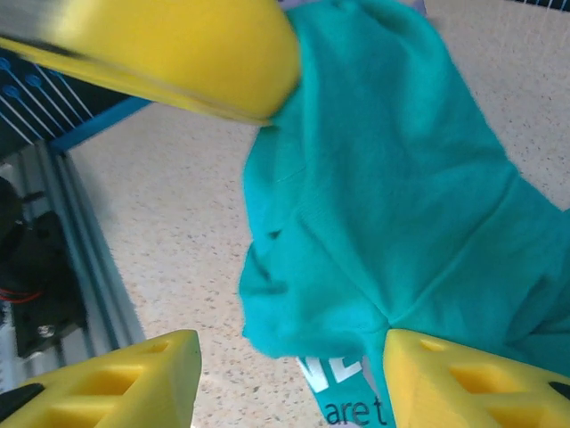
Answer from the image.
### What's the camera's distance to the spot at pixel x=462, y=15 (centimetres)? Use a full sentence.
From the lens, the spot at pixel x=462, y=15 is about 55.2 centimetres away.

### how far away is the spot at pixel x=63, y=281 from the camera in this shot
(Unit: centimetres) Use a full sentence.
The spot at pixel x=63, y=281 sits 39.0 centimetres from the camera.

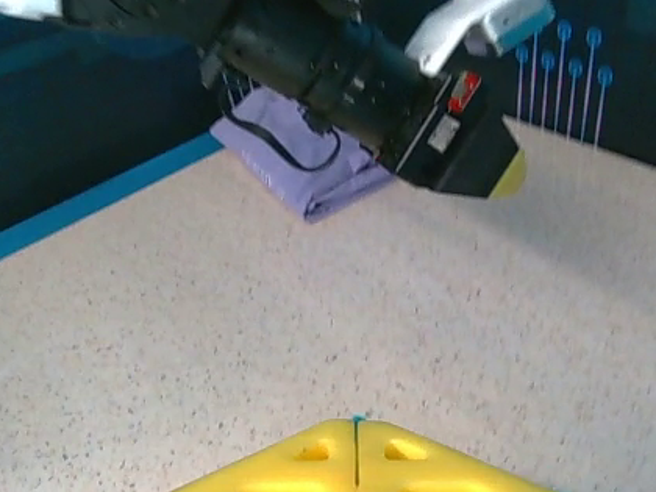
### What's the camera's distance to the spot at pixel x=400, y=434 (centimetres)? Use a full sentence.
From the lens, the spot at pixel x=400, y=434 is about 8.6 centimetres away.

### how far away is the spot at pixel x=228, y=310 from the camera in this shot
(Unit: centimetres) Use a full sentence.
The spot at pixel x=228, y=310 sits 58.0 centimetres from the camera.

